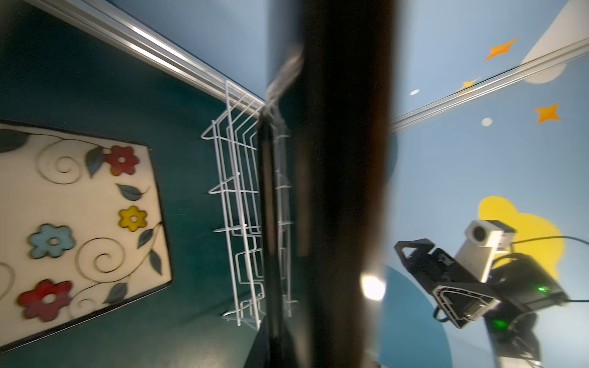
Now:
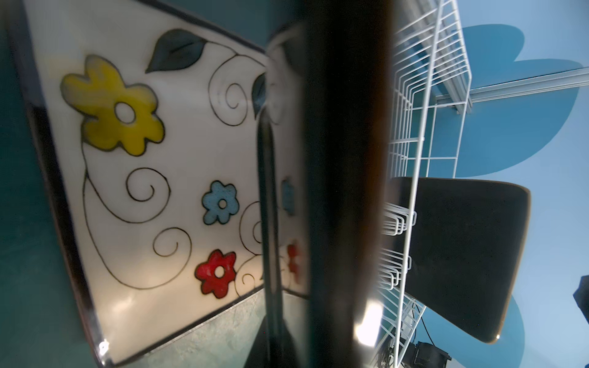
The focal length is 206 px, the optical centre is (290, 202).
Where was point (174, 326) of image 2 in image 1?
out of view
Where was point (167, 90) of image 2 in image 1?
out of view
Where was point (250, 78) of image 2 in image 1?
[81, 152]
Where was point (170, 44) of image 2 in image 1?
out of view
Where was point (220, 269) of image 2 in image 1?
[50, 296]
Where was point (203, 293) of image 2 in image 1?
[27, 317]
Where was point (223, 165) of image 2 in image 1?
[53, 212]
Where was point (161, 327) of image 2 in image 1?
out of view
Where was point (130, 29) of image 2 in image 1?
out of view
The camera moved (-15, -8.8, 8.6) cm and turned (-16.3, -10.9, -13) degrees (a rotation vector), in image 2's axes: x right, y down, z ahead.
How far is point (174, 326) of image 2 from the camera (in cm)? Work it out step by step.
Same point in image 1: out of view, so can't triangulate
Depth by eye ≈ 16.3 cm
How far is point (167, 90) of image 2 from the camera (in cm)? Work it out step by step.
Same point in image 1: out of view, so can't triangulate
Depth by eye ≈ 14.1 cm
